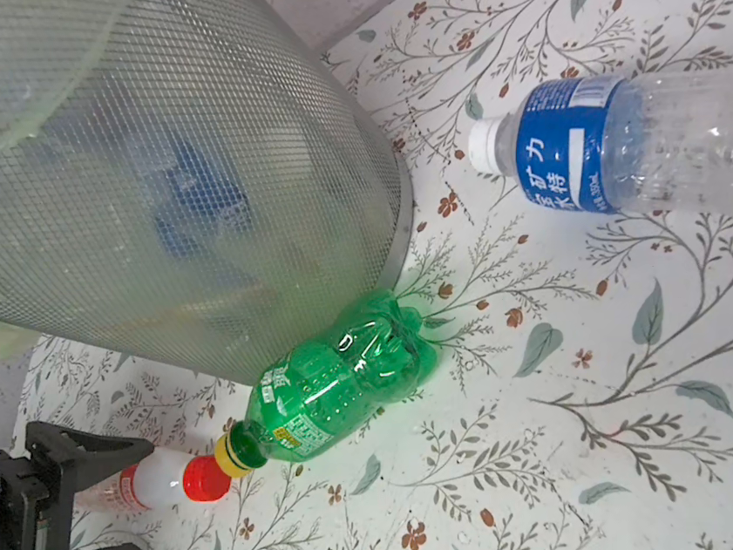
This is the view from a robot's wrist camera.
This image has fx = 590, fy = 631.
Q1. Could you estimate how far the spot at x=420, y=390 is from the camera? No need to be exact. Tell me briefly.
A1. Looks like 36 cm.

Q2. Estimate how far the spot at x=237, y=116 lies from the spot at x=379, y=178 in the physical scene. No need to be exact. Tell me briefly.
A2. Around 12 cm.

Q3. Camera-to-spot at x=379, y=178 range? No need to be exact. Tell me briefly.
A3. It's about 40 cm away.

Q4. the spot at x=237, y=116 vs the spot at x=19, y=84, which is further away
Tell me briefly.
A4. The farther one is the spot at x=237, y=116.

